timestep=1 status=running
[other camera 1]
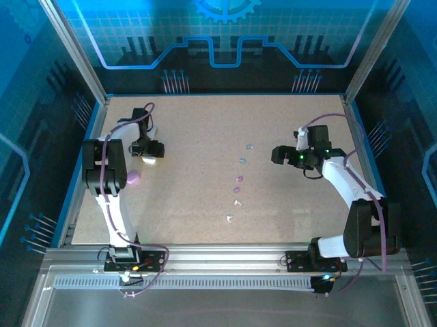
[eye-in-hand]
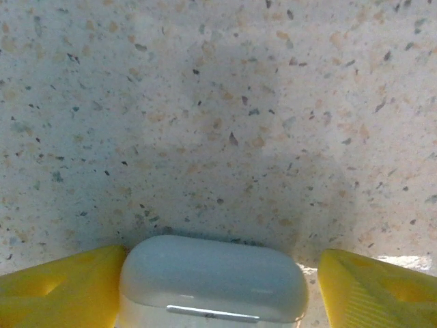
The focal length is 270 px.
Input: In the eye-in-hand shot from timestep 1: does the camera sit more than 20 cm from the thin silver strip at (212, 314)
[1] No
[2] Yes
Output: 1
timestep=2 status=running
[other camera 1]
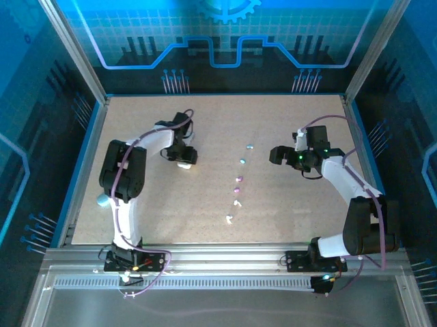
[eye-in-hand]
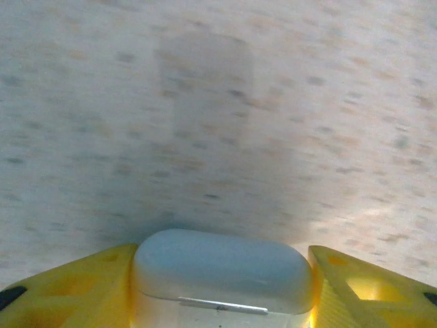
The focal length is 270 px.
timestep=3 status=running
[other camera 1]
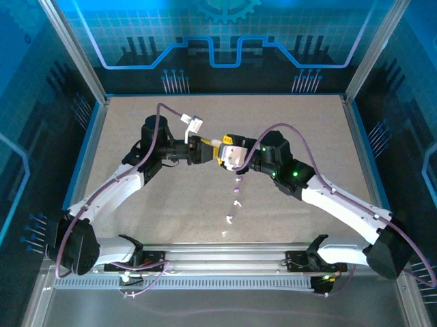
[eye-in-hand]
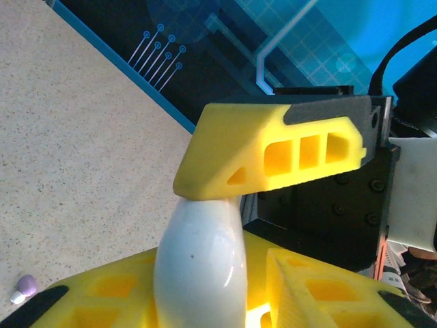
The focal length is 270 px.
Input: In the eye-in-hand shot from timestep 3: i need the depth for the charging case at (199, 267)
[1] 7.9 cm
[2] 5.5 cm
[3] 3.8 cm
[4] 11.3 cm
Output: 2
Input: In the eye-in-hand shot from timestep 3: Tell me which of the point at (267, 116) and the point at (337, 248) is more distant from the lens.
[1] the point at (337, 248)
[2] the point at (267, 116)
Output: 1
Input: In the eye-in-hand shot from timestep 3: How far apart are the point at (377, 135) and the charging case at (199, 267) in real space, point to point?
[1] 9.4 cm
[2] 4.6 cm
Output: 1
